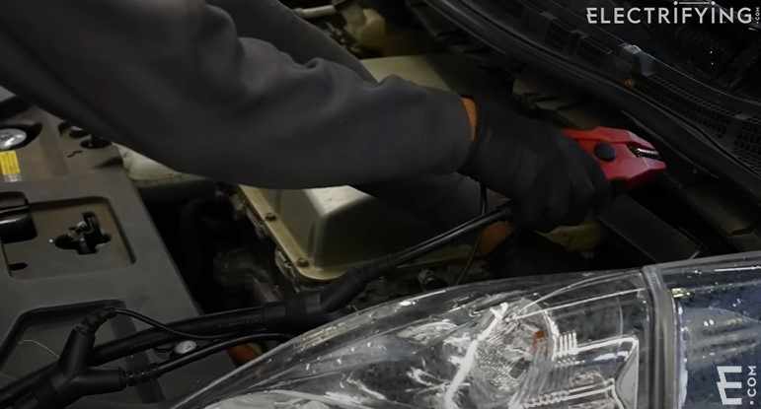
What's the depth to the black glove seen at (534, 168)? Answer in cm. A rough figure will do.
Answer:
144 cm
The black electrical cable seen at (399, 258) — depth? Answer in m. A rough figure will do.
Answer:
1.41 m
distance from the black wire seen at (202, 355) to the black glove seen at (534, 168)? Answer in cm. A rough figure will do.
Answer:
37 cm
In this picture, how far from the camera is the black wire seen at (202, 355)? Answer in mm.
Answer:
1324 mm
